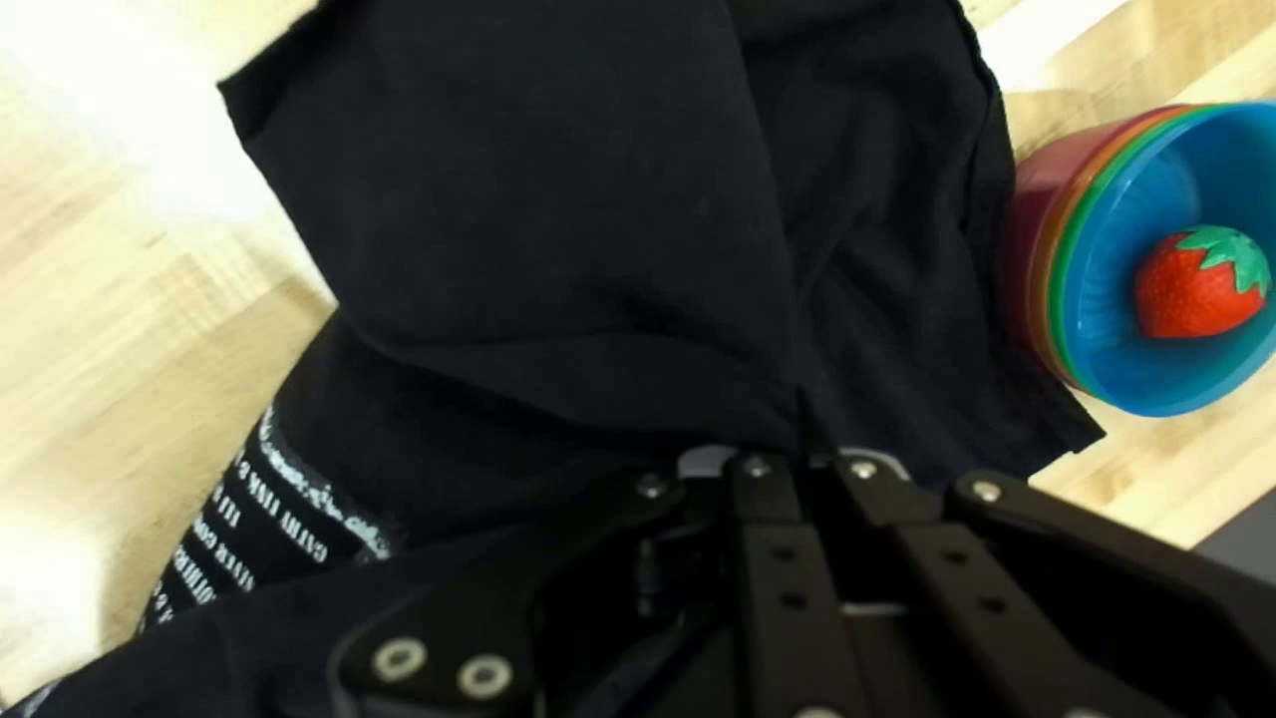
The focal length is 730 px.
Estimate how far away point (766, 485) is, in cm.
12.3
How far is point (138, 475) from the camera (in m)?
0.268
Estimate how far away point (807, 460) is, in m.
0.139
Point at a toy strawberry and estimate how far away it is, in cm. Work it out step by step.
Position in the image: (1191, 287)
Edges: (1190, 229), (1211, 336)
Apparent span = sqrt((1211 - 1190)^2 + (336 - 229)^2) = 109 px
Actual span ≈ 4.7 cm
Depth = focal length * actual span / apparent span = 730 * 4.7 / 109 = 31.5 cm
